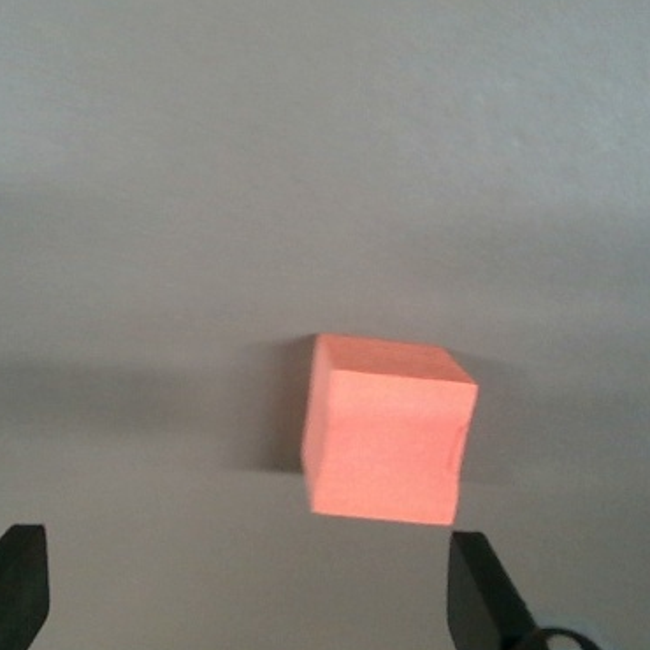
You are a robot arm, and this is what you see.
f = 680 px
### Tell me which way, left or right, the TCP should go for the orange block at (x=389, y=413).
right

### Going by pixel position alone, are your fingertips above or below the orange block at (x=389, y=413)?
below

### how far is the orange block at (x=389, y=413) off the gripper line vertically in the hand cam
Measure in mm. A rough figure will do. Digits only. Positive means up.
+13

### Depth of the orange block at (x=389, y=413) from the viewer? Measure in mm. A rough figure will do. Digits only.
267

